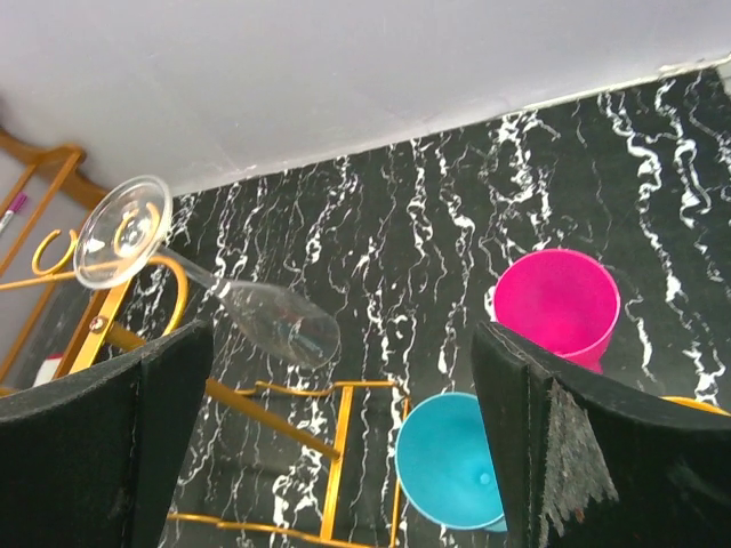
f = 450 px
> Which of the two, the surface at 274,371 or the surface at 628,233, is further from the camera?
the surface at 274,371
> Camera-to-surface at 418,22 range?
56.4 centimetres
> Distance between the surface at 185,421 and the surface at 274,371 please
46.3 centimetres
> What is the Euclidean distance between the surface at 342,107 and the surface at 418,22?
17.0 centimetres
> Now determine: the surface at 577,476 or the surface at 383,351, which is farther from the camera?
the surface at 383,351
